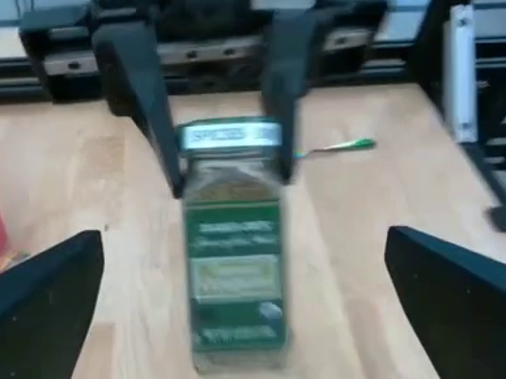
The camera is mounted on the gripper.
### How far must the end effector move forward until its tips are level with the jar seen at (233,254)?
0.046 metres

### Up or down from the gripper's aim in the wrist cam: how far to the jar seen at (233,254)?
down by 0.032 metres

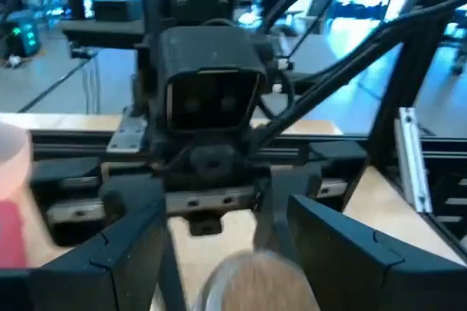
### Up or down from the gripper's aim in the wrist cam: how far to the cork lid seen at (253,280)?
down by 0.011 metres

